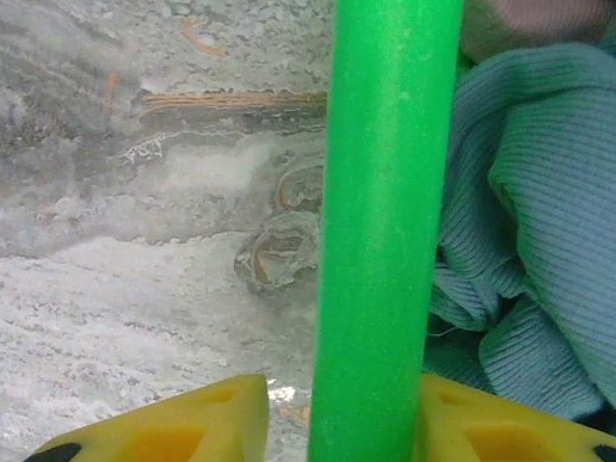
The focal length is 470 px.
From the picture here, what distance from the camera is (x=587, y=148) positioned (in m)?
0.084

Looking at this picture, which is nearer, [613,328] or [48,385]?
[613,328]

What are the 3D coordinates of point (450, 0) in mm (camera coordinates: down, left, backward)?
(-28, -17, -55)

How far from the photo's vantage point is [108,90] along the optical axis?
0.149m

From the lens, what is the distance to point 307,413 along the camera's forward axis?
176 mm

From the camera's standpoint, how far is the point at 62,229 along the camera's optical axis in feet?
0.516

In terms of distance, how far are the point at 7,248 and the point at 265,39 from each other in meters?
0.109

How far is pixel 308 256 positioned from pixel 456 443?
103mm

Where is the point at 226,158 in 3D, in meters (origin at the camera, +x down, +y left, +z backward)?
(-0.024, 0.027, -0.155)

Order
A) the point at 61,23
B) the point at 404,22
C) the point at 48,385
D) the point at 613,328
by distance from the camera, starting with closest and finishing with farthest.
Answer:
the point at 404,22 → the point at 613,328 → the point at 61,23 → the point at 48,385

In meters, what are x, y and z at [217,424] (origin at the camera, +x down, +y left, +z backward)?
(0.029, 0.013, -0.070)

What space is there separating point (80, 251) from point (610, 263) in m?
0.152

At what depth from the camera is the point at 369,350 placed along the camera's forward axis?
63mm

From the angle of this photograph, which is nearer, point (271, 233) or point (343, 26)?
point (343, 26)

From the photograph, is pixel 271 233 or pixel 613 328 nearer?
pixel 613 328

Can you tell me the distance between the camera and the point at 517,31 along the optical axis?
137 mm

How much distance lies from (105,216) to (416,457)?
0.124 metres

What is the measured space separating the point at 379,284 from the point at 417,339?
10 mm

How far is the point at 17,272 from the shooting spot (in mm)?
160

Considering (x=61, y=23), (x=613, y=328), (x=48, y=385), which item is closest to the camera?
(x=613, y=328)

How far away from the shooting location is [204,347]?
16.8cm

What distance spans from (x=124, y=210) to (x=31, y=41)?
0.191ft

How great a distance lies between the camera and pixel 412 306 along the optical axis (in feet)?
0.204
